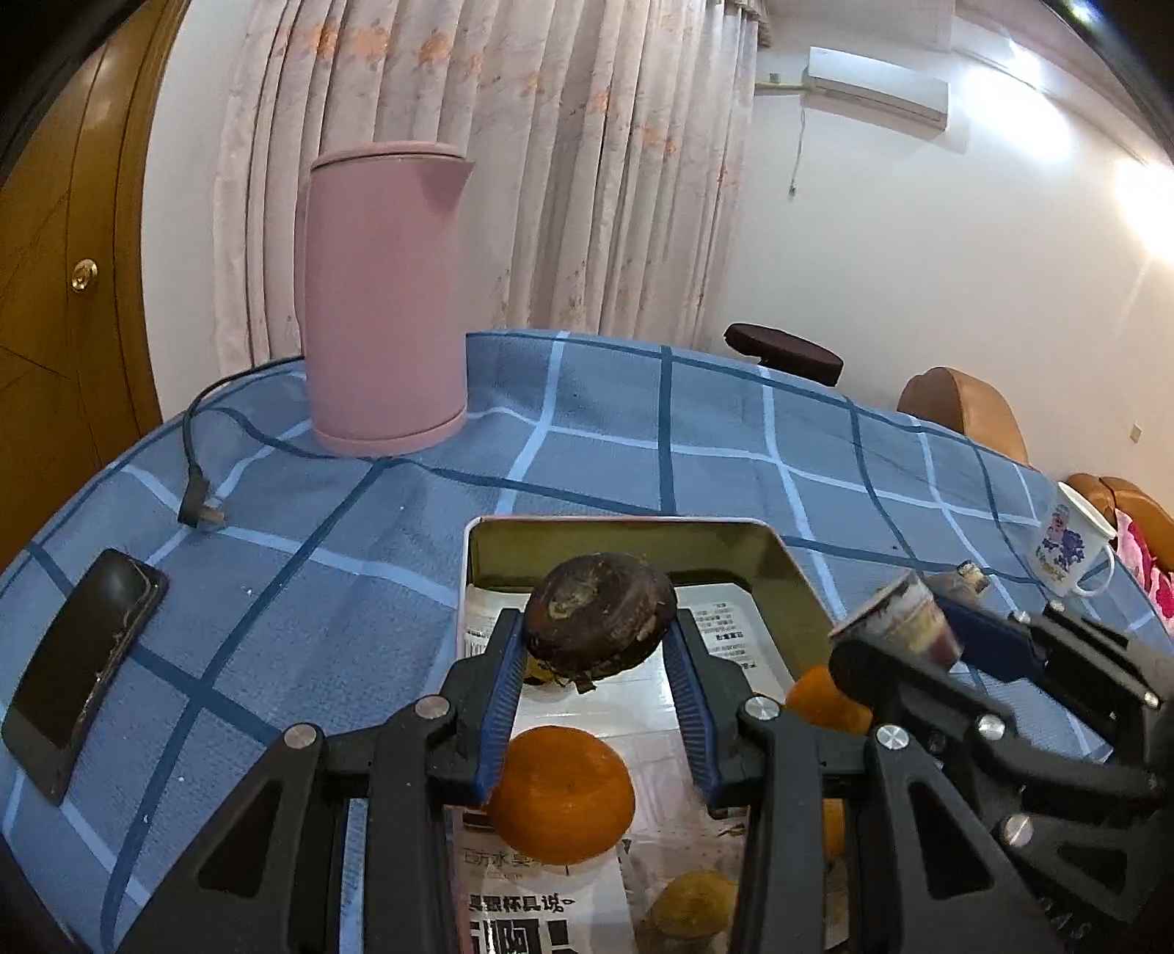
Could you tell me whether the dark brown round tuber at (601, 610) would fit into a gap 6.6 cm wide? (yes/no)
Yes
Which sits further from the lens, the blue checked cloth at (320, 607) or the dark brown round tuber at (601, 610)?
The blue checked cloth
